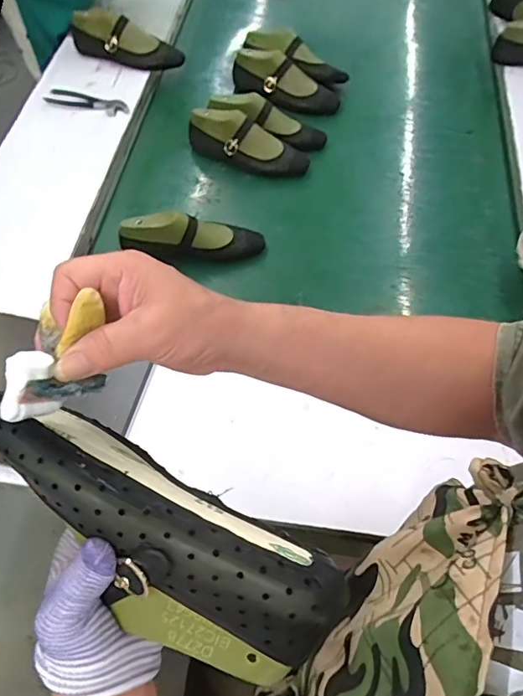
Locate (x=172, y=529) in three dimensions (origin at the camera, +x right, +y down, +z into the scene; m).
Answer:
(-0.052, 0.105, 0.279)

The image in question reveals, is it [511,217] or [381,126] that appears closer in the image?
[511,217]

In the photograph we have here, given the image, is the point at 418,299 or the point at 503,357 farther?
the point at 418,299

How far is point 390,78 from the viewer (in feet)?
4.216

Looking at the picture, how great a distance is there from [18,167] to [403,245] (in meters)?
0.822

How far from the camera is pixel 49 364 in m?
0.290

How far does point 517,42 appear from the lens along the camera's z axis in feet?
3.599

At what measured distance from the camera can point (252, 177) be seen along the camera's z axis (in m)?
1.071

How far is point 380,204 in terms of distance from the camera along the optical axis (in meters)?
1.013

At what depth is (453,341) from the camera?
0.371 m

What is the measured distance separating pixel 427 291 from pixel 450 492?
0.655 metres

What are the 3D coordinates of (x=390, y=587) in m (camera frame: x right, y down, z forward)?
(0.087, 0.162, 0.324)

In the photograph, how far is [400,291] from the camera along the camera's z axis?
2.942 ft

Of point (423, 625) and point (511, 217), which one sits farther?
point (511, 217)

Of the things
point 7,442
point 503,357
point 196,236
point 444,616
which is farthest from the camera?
point 196,236

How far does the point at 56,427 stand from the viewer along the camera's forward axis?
31.6 cm

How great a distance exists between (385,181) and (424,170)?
0.284ft

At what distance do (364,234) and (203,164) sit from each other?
1.314 feet

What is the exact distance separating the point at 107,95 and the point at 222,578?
1.161m

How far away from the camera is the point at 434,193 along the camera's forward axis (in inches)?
39.83

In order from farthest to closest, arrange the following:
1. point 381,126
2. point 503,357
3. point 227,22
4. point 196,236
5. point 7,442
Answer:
1. point 227,22
2. point 381,126
3. point 196,236
4. point 503,357
5. point 7,442

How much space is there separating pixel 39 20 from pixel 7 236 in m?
0.688

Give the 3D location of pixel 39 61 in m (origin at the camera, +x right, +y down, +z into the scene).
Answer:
(-0.601, -0.777, 1.328)
